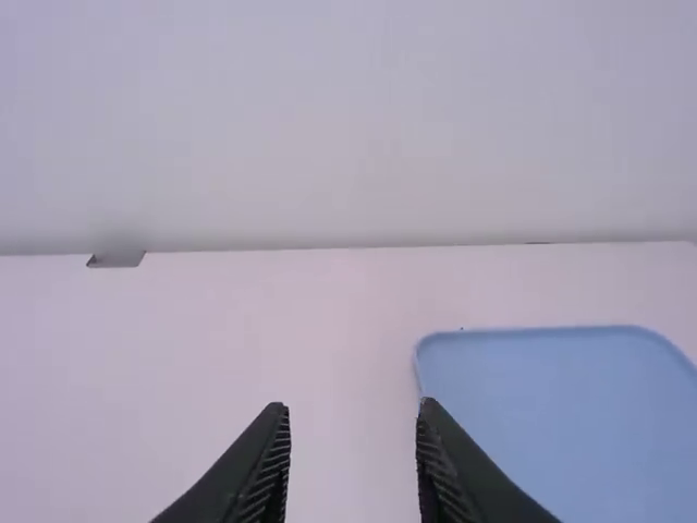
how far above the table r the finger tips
235 mm.

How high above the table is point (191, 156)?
123 mm.

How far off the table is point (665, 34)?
266 mm.

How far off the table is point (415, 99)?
193 mm.

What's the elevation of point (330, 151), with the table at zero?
131 mm.

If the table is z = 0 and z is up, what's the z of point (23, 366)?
0 mm.

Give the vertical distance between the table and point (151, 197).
70 mm.

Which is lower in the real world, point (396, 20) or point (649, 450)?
Point (649, 450).

